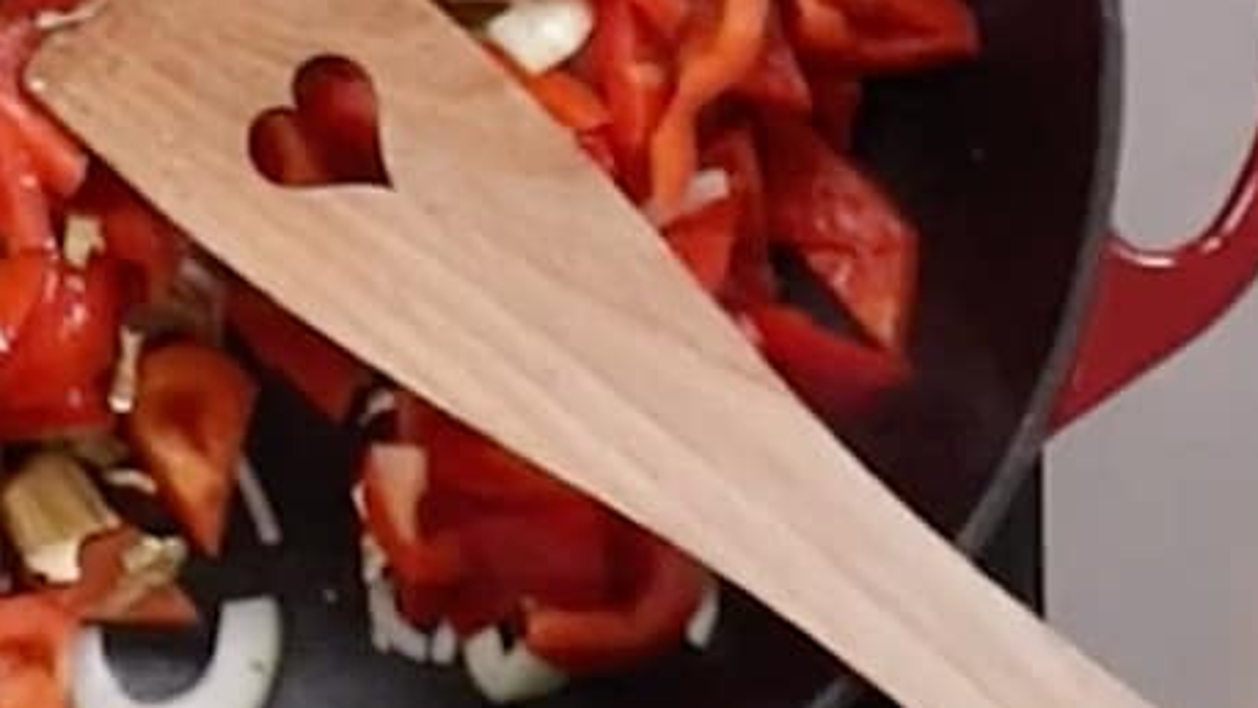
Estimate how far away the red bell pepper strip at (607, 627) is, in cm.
95.8
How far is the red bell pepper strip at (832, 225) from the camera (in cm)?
97.3
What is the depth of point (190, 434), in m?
0.967
